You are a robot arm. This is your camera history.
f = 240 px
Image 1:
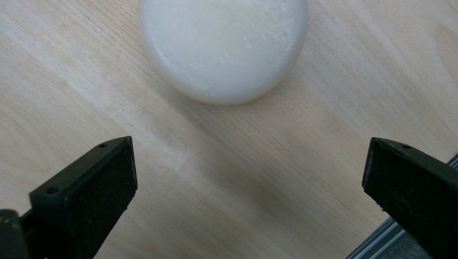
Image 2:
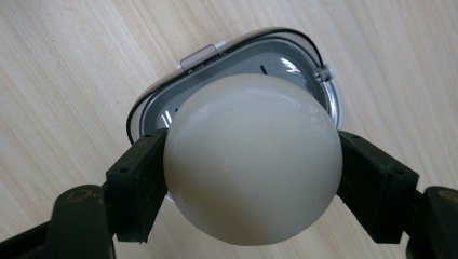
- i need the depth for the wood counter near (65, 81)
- about 18.5 centimeters
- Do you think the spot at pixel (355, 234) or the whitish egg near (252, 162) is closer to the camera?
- the whitish egg near (252, 162)
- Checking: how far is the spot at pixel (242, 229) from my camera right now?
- about 8.3 centimeters
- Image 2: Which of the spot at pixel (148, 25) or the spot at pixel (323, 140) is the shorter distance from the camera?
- the spot at pixel (323, 140)
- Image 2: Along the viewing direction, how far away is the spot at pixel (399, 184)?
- about 6.5 centimeters
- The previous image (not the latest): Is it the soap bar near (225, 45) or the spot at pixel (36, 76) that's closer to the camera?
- the soap bar near (225, 45)
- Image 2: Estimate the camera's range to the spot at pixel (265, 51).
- about 14.9 centimeters
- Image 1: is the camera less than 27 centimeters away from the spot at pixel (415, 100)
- yes
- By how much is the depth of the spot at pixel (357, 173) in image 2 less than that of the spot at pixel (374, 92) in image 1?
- 4.8 centimeters
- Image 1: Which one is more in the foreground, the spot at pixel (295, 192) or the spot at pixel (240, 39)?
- the spot at pixel (240, 39)
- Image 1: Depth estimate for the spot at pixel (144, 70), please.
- about 12.4 centimeters
